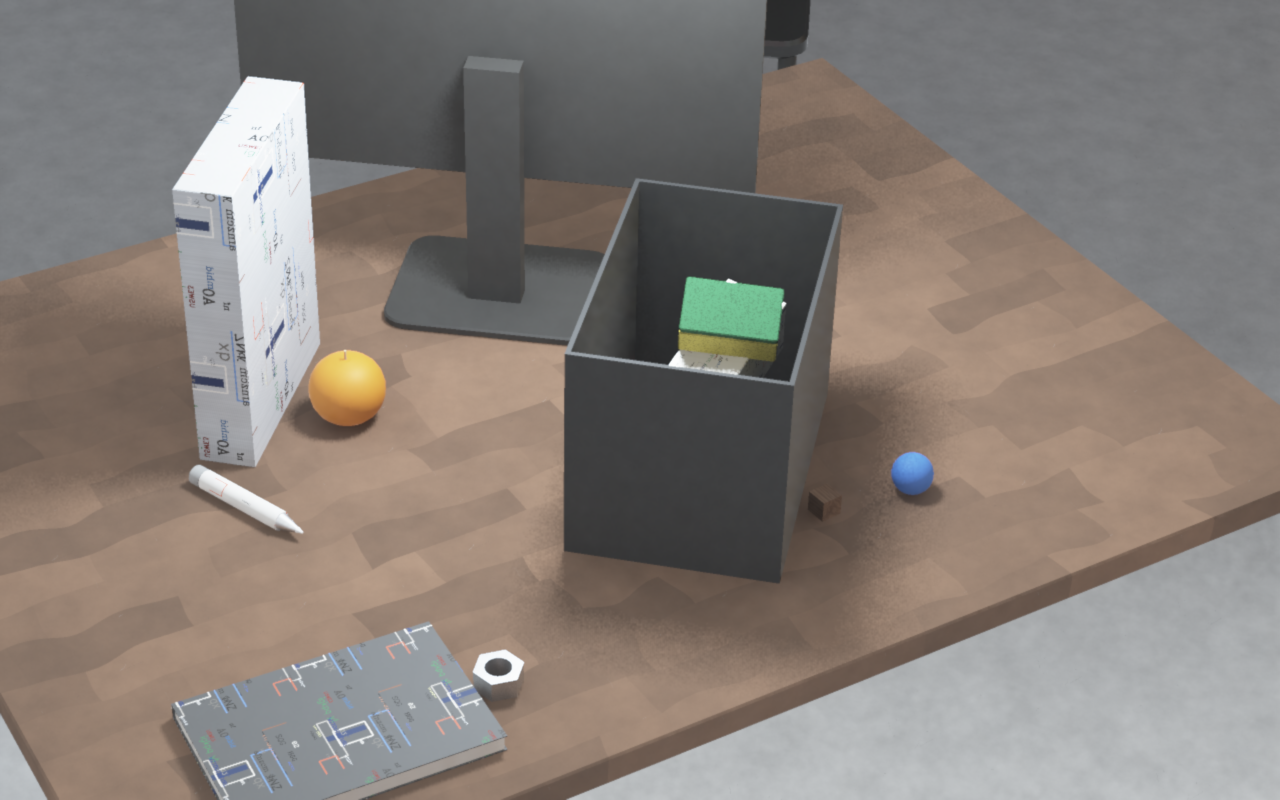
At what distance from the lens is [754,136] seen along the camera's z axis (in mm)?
2460

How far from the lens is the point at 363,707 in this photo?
208.3 cm

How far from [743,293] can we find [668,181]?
0.27m

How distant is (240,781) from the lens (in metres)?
2.01

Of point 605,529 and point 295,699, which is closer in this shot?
point 295,699

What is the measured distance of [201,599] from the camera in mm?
2214

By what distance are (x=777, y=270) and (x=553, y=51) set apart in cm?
30.7

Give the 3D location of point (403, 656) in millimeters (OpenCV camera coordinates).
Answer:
(-202, 219, 2135)

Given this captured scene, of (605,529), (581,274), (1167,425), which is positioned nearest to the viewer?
(605,529)

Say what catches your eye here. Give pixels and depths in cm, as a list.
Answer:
- box (248, 269): 226.6 cm
- marker (242, 499): 230.3 cm

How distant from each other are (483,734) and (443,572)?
0.757 ft

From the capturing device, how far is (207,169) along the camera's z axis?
2.23 m

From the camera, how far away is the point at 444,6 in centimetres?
242.5

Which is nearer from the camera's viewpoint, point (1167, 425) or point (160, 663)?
point (160, 663)

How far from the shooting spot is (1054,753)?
3219 millimetres

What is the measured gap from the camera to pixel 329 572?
7.373 ft

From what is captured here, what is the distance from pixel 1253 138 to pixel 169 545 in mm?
2780

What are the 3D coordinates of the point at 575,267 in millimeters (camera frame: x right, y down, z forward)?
(-68, -140, 2643)
